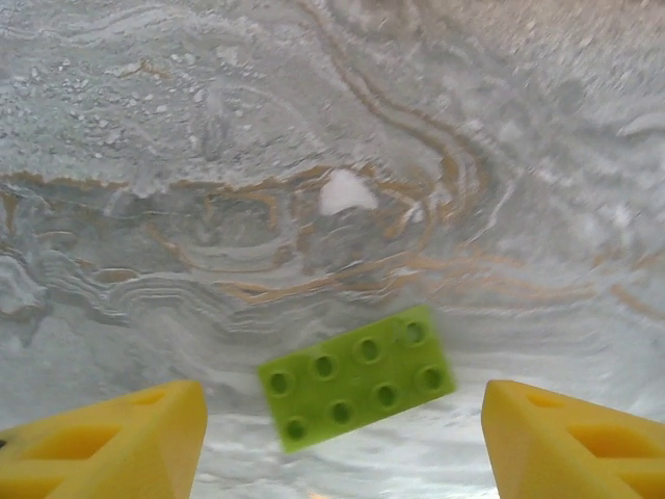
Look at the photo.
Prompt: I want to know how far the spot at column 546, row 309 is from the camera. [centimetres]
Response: approximately 14.9 centimetres

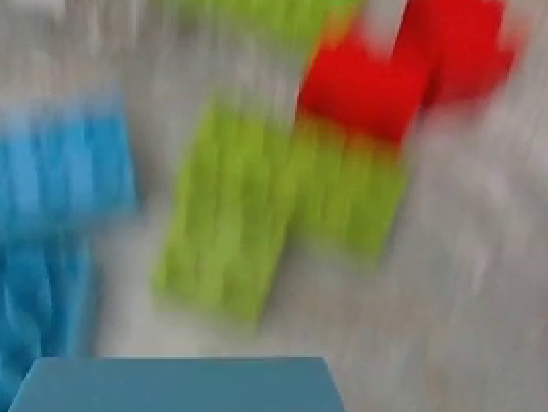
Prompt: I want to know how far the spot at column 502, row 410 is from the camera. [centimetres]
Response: approximately 22.6 centimetres

